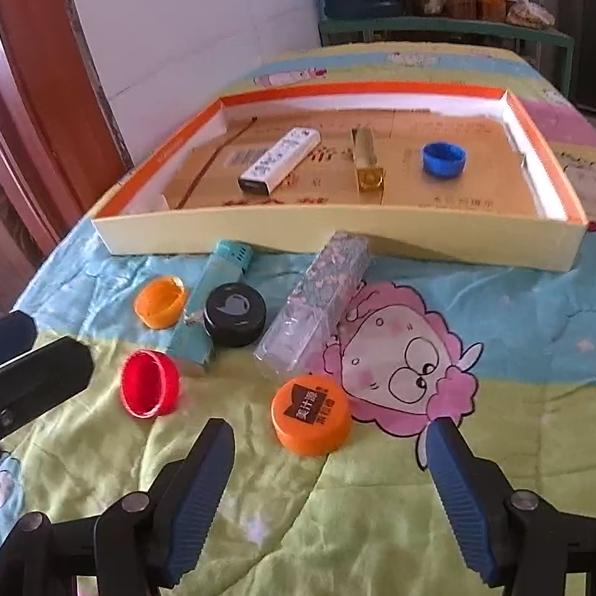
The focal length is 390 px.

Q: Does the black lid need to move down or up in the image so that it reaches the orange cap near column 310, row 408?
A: Down.
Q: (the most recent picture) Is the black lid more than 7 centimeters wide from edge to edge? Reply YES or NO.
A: NO.
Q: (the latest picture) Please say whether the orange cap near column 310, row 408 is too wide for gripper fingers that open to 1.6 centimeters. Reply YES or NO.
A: YES.
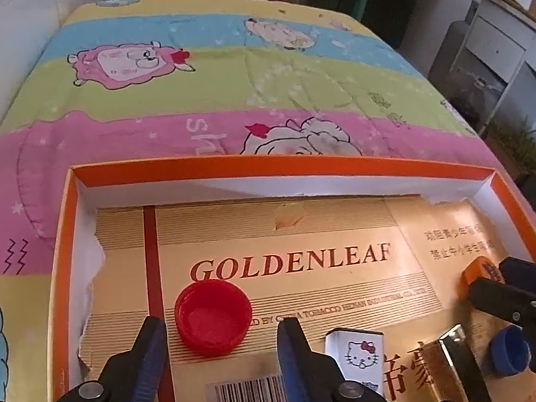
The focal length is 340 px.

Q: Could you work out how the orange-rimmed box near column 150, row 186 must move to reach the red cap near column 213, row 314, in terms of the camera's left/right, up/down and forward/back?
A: Right 3.3 centimeters, down 5.7 centimeters and back 2.6 centimeters.
